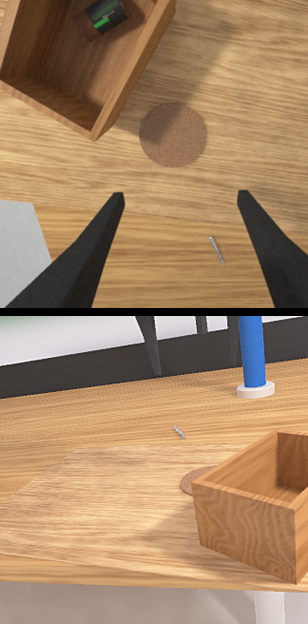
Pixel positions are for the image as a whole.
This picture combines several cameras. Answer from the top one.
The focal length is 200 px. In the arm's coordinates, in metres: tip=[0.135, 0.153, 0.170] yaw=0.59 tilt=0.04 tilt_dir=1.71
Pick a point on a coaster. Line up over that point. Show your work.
Coaster: at (172, 134)
Spot straight below the gripper: (178, 139)
Error right in the image ≈ -0.008 m
Error up in the image ≈ 0.006 m
Image right, in the arm's axes = (cos(yaw), sin(yaw)) = (cos(0.59), sin(0.59)) = (0.831, 0.556)
Image up, in the arm's axes = (-sin(yaw), cos(yaw)) = (-0.556, 0.831)
Move = error right × image right + error up × image up = -0.008 × (0.831, 0.556) + 0.006 × (-0.556, 0.831) = (-0.010, 0.001) m
Target = tip + move = (0.135, 0.153) + (-0.010, 0.001) = (0.125, 0.154) m
Length of the move = √((-0.010)² + 0.001²) = 0.010 m
Lined up to begin with (within 0.02 m)? 0.010 < 0.02, so yes
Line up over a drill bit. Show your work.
Drill bit: at (216, 248)
Spot straight below the gripper: (178, 139)
Error right in the image ≈ 0.069 m
Error up in the image ≈ -0.217 m
Image right, in the arm's axes = (cos(yaw), sin(yaw)) = (cos(0.59), sin(0.59)) = (0.831, 0.556)
Image up, in the arm's axes = (-sin(yaw), cos(yaw)) = (-0.556, 0.831)
Move = error right × image right + error up × image up = 0.069 × (0.831, 0.556) + (-0.217) × (-0.556, 0.831) = (0.178, -0.142) m
Target = tip + move = (0.135, 0.153) + (0.178, -0.142) = (0.313, 0.011) m
Length of the move = √(0.178² + (-0.142)²) = 0.228 m
Lined up to begin with (within 0.02 m)? 0.228 ≥ 0.02, so no
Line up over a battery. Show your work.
Battery: at (99, 18)
Spot straight below the gripper: (178, 139)
Error right in the image ≈ -0.078 m
Error up in the image ≈ 0.137 m
Image right, in the arm's axes = (cos(yaw), sin(yaw)) = (cos(0.59), sin(0.59)) = (0.831, 0.556)
Image up, in the arm's axes = (-sin(yaw), cos(yaw)) = (-0.556, 0.831)
Move = error right × image right + error up × image up = -0.078 × (0.831, 0.556) + 0.137 × (-0.556, 0.831) = (-0.141, 0.070) m
Target = tip + move = (0.135, 0.153) + (-0.141, 0.070) = (-0.006, 0.223) m
Length of the move = √((-0.141)² + 0.070²) = 0.157 m
Lined up to begin with (within 0.02 m)? 0.157 ≥ 0.02, so no
